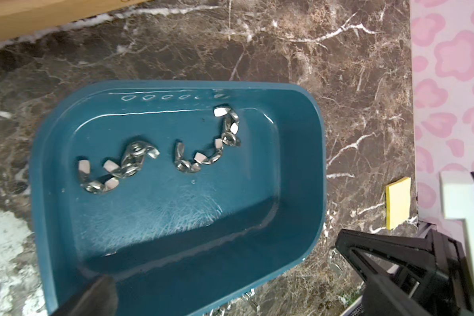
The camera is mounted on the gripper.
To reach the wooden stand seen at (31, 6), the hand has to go left.
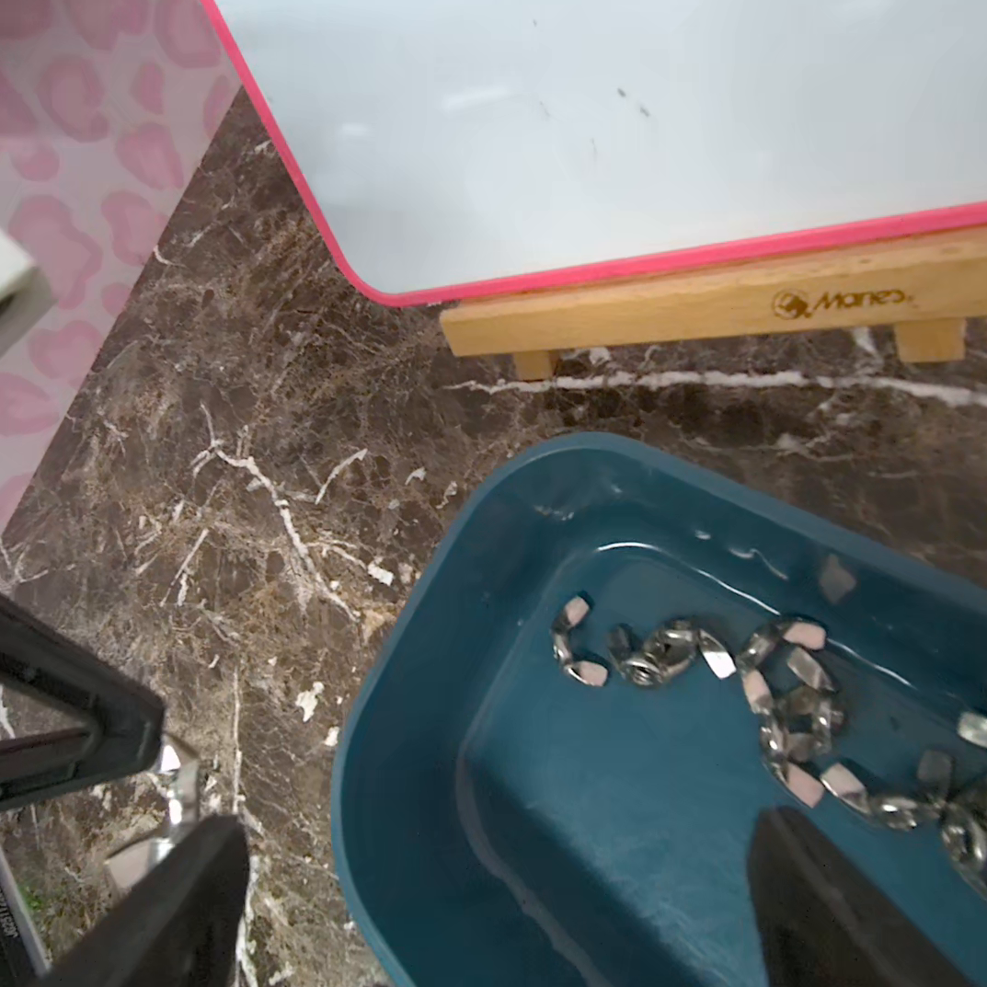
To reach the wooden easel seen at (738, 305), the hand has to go right.
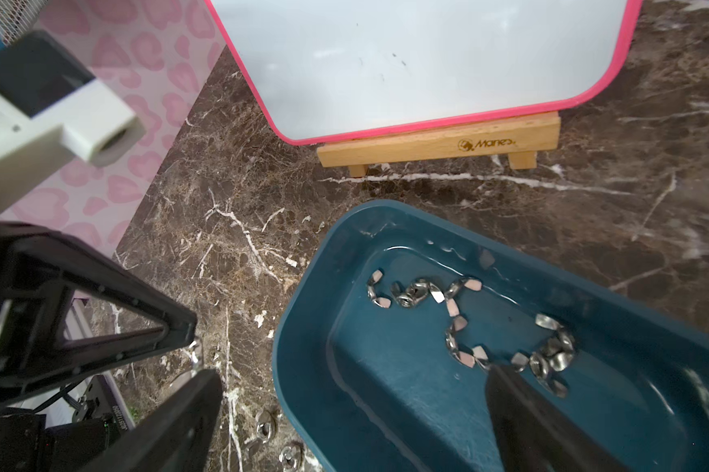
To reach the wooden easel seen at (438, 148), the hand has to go right.
